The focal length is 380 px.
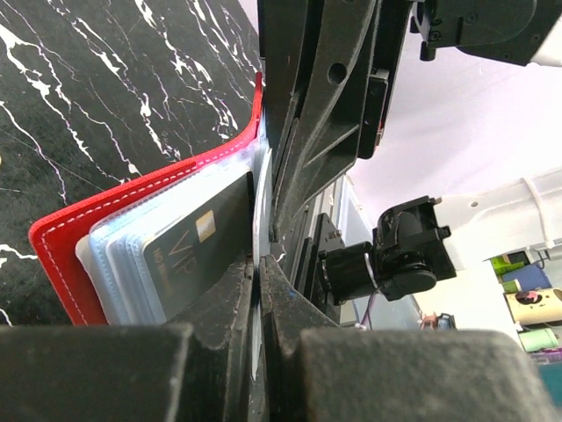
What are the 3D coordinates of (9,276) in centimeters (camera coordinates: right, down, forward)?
(-12.0, 2.9, 16.0)

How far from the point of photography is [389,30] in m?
0.193

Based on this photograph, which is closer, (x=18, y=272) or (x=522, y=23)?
(x=18, y=272)

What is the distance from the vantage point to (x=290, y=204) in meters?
0.183

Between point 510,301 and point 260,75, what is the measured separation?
118.81 inches

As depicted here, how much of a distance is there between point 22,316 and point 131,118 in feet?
0.500

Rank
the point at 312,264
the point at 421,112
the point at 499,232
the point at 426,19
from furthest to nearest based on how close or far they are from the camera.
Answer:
the point at 421,112 > the point at 312,264 > the point at 499,232 > the point at 426,19

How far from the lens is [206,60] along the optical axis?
39.0 centimetres

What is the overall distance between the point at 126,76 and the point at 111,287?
0.207 m

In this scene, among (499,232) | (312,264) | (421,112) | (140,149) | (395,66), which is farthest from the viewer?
(421,112)

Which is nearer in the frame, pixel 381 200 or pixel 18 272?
pixel 18 272

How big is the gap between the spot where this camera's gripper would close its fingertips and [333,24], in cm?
10.6

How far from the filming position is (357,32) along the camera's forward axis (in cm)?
16.5

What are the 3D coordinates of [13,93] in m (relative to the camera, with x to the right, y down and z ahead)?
(-0.140, -0.061, 0.190)

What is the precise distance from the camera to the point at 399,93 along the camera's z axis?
23.73 inches

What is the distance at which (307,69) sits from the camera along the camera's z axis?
7.08 inches

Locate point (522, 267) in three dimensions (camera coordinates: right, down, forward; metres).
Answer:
(1.773, 0.418, 2.857)

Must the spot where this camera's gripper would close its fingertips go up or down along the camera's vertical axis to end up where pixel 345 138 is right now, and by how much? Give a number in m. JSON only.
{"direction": "up", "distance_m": 0.060}

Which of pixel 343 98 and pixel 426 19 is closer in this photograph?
pixel 343 98

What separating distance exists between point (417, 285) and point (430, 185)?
0.360 meters

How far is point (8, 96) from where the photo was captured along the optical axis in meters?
0.187

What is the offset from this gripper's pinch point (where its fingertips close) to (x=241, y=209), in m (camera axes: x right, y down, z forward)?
(-0.006, -0.020, 0.004)

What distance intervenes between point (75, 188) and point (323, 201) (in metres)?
0.404

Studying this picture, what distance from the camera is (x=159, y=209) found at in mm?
122

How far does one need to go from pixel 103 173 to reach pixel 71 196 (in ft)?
0.094

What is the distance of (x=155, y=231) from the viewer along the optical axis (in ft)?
0.386

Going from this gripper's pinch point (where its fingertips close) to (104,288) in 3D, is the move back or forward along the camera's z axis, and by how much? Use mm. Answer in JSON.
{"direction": "back", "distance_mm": 33}
